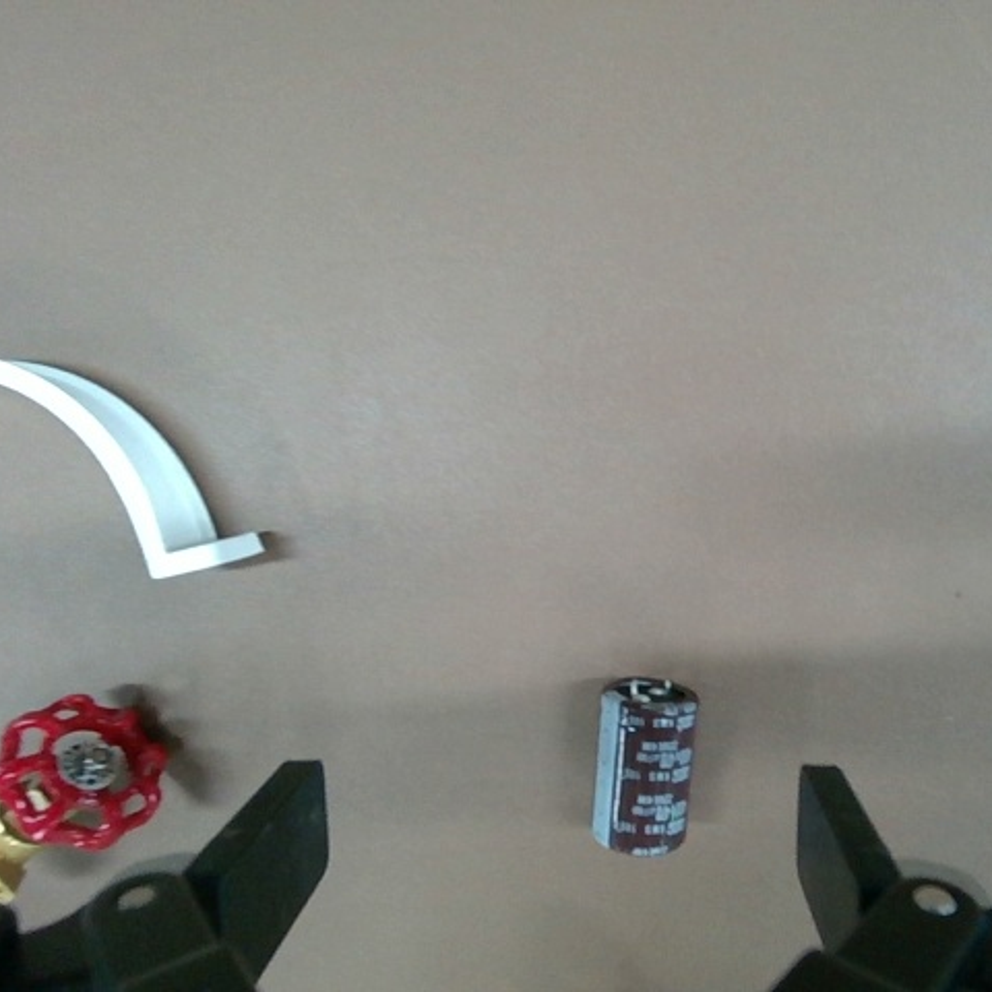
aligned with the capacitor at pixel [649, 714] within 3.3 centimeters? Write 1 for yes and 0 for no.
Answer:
1
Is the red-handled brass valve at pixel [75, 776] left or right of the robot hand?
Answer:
left
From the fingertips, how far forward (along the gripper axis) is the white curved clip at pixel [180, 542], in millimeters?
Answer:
98 millimeters
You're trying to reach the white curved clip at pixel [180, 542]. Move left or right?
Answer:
left
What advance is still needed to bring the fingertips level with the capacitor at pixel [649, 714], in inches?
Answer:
2.7 inches
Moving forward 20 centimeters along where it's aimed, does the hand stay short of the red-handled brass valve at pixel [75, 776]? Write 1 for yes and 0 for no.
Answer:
0
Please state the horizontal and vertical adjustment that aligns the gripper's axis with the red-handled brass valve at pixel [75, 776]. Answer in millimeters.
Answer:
157 millimeters left, 30 millimeters down
